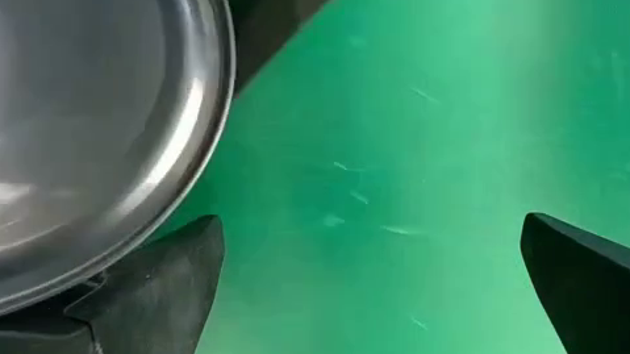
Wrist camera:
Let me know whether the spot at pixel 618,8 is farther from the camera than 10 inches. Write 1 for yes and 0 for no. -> 0
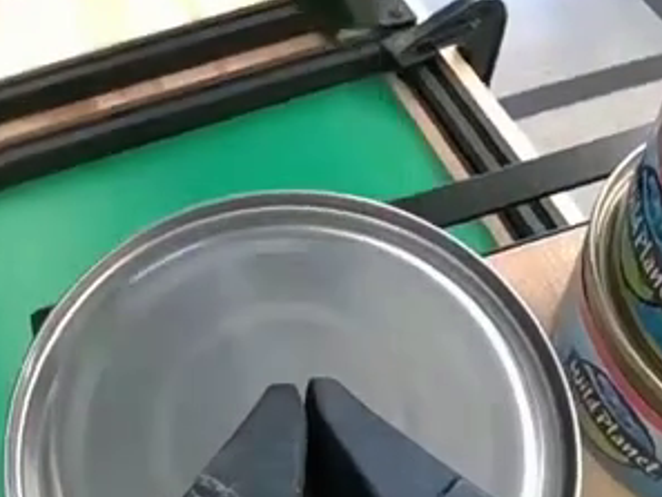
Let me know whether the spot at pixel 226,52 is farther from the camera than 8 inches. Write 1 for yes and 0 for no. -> 1
